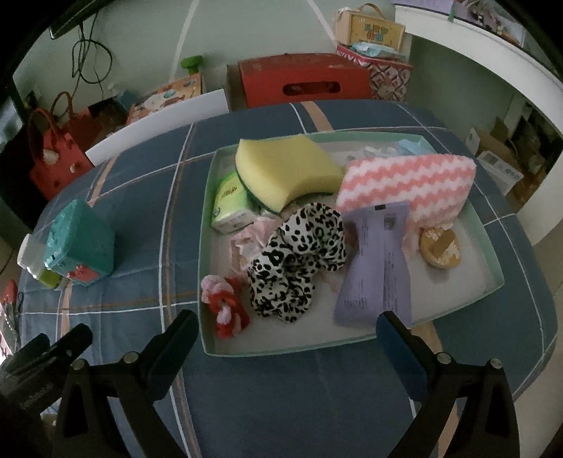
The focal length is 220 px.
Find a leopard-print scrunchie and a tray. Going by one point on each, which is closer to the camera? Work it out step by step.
Leopard-print scrunchie: pixel (299, 261), depth ≈ 16.1 cm
Tray: pixel (208, 226), depth ≈ 19.8 cm
Compare the depths: 16.1 < 19.8
Answer: leopard-print scrunchie
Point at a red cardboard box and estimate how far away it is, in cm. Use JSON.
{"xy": [303, 83], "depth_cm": 41.3}
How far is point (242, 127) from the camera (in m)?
0.321
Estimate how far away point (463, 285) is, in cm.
16.8
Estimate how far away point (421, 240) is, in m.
0.183
